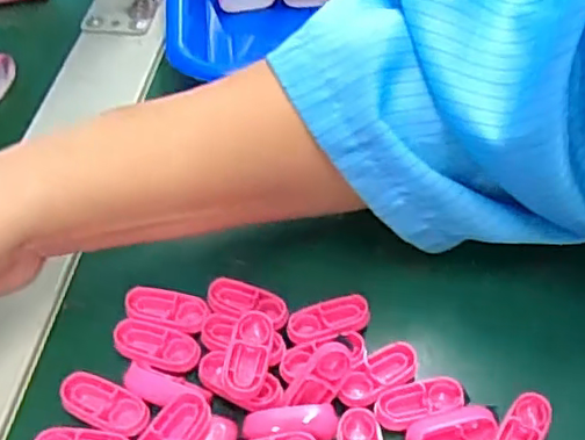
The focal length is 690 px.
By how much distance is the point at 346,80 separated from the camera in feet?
0.847

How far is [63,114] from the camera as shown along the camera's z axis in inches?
15.40

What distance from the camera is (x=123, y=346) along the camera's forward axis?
0.275m

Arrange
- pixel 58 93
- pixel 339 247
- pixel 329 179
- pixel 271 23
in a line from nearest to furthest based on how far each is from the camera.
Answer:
pixel 329 179 < pixel 339 247 < pixel 58 93 < pixel 271 23

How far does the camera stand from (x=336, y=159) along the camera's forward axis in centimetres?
26.5

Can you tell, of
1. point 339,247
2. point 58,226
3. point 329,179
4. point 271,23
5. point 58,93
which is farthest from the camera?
point 271,23

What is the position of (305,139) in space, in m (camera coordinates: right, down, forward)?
(0.005, -0.030, 0.263)

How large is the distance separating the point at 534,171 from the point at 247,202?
11.3 centimetres

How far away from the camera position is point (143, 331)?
27.9 centimetres

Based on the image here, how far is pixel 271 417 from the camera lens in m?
0.245

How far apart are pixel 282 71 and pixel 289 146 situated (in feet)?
0.094

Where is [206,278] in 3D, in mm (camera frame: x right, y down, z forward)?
(-39, 27, 321)

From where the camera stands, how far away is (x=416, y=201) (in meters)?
0.269

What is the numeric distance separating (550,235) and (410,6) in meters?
0.111

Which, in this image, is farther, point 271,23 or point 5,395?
point 271,23

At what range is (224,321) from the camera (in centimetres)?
27.9

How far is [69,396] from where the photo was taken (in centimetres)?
26.1

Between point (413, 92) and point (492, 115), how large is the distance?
0.104 feet

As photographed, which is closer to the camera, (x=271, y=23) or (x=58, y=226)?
(x=58, y=226)

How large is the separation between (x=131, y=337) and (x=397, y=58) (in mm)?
149

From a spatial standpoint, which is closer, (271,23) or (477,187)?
(477,187)

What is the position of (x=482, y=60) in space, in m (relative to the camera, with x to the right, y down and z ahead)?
(0.071, -0.059, 0.255)
